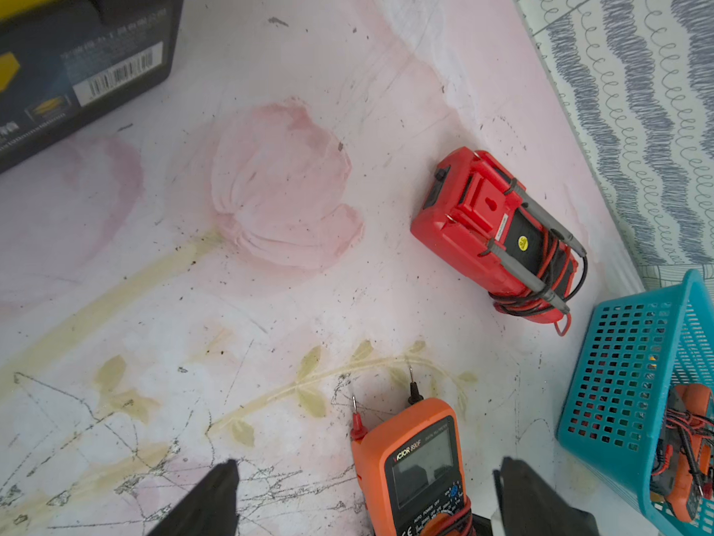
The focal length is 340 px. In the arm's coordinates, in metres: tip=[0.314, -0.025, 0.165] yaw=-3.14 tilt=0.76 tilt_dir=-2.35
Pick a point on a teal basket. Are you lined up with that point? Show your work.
Teal basket: pixel (654, 344)
Where the gripper would land if it went straight down: (242, 383)
Gap right in the image ≈ 0.425 m
Gap up in the image ≈ 0.005 m
Image right, in the arm's axes = (cos(yaw), sin(yaw)) = (cos(-3.14), sin(-3.14)) = (-1.000, -0.002)
Image up, in the arm's axes = (-sin(yaw), cos(yaw)) = (0.002, -1.000)
Move = gap right × image right + gap up × image up = 0.425 × (-1.000, -0.002) + 0.005 × (0.002, -1.000) = (-0.425, -0.006) m
Target = tip + move = (0.314, -0.025) + (-0.425, -0.006) = (-0.111, -0.031) m
Distance to move = √((-0.425)² + (-0.006)²) = 0.425 m
Lined up (within 0.02 m)? 0.425 ≥ 0.02, so no
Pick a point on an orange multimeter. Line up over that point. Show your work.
Orange multimeter: pixel (408, 458)
Where the gripper would land if it went straight down: (242, 383)
Gap right in the image ≈ 0.098 m
Gap up in the image ≈ -0.051 m
Image right, in the arm's axes = (cos(yaw), sin(yaw)) = (cos(-3.14), sin(-3.14)) = (-1.000, -0.002)
Image up, in the arm's axes = (-sin(yaw), cos(yaw)) = (0.002, -1.000)
Move = gap right × image right + gap up × image up = 0.098 × (-1.000, -0.002) + (-0.051) × (0.002, -1.000) = (-0.098, 0.051) m
Target = tip + move = (0.314, -0.025) + (-0.098, 0.051) = (0.216, 0.026) m
Distance to move = √((-0.098)² + 0.051²) = 0.110 m
Lined up before the move (within 0.02 m)? 0.110 ≥ 0.02, so no
